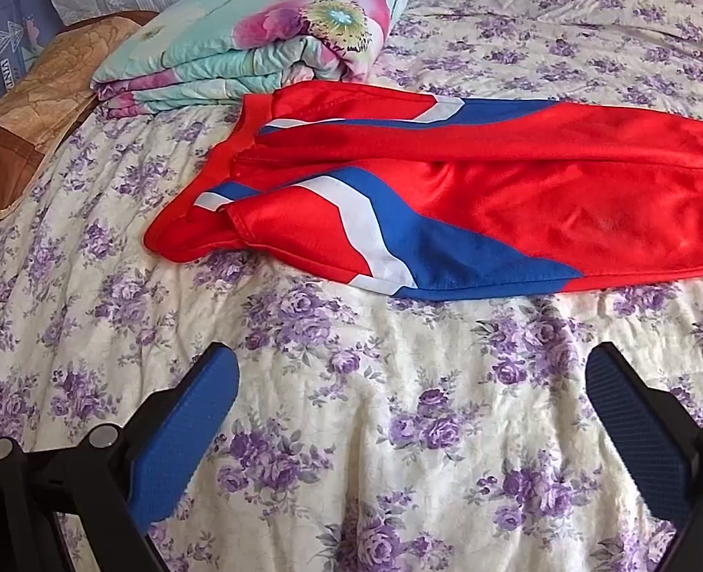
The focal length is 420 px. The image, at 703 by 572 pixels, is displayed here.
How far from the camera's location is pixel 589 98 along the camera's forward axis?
0.420 meters

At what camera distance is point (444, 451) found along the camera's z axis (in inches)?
8.55

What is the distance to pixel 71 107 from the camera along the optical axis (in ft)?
1.728

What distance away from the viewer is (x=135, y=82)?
0.507 meters

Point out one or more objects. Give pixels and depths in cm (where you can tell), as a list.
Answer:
- folded floral quilt (262, 39): 42.9 cm
- brown pillow (14, 122)

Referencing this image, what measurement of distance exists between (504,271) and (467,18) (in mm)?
535

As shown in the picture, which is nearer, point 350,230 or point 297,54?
point 350,230

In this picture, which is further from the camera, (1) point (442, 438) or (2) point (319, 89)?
(2) point (319, 89)

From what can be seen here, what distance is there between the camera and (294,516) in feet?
0.631

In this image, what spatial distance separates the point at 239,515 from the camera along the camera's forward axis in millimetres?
193

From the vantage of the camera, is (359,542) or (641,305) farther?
(641,305)

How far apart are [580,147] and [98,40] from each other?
0.836 meters

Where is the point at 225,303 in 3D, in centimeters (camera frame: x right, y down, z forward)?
(-9.1, 1.4, 29.7)

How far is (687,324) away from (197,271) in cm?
36.4

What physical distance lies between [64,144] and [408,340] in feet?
1.843

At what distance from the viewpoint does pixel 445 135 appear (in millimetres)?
359

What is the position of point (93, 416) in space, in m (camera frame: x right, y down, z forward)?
(-0.176, 0.092, 0.239)

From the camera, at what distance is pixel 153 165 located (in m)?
0.421
